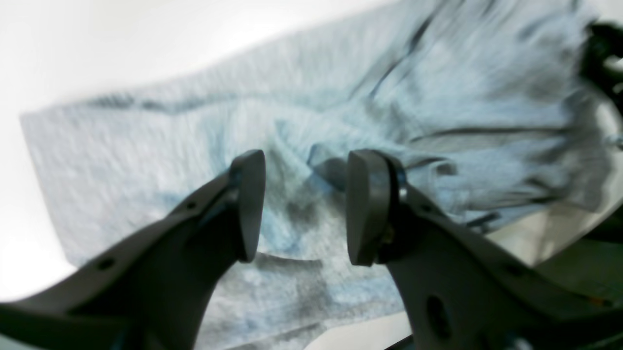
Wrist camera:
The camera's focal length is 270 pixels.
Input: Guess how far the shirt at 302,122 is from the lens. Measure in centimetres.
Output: ~14.9 centimetres.
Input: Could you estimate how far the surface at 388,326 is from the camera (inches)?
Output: ~8.3 inches.
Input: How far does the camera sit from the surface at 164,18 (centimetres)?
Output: ~13.9 centimetres.
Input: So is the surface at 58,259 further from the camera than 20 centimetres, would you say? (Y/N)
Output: N.
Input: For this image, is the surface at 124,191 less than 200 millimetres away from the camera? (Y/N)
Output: Y.
